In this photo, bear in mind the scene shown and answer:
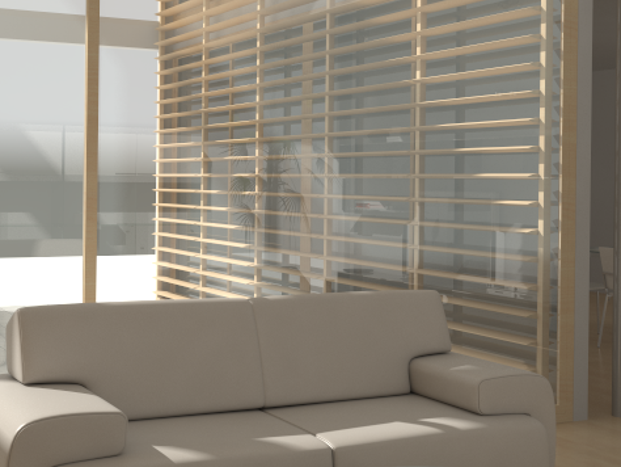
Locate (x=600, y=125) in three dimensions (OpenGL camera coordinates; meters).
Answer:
(3.52, 1.31, -13.80)

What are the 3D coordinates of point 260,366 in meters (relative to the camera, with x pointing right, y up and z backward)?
(-0.19, -0.51, -4.58)

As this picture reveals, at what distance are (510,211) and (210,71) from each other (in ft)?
5.91

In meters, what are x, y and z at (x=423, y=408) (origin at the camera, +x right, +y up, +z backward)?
(0.44, -0.68, -4.55)

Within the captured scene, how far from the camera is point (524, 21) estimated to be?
6.11 m

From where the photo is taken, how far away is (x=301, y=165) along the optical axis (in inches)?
221

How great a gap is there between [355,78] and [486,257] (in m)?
1.20

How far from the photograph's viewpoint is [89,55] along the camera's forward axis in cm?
516

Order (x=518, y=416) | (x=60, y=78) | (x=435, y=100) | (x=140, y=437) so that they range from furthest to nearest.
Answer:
(x=435, y=100) > (x=60, y=78) > (x=518, y=416) > (x=140, y=437)

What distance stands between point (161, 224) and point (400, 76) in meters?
1.42

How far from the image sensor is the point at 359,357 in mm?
4758

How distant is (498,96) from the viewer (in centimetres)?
606

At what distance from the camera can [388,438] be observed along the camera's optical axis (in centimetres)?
411

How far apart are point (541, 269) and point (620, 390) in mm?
870

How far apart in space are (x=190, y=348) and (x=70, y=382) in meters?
0.46

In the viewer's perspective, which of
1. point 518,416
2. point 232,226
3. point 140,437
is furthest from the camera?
point 232,226

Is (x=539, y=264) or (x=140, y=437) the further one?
(x=539, y=264)

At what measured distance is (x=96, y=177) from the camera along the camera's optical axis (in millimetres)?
5201

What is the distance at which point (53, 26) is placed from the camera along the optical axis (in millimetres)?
5123

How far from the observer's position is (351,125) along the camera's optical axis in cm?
571

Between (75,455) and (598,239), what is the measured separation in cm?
1098

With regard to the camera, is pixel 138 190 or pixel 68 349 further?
pixel 138 190

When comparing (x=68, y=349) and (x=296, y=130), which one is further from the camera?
(x=296, y=130)
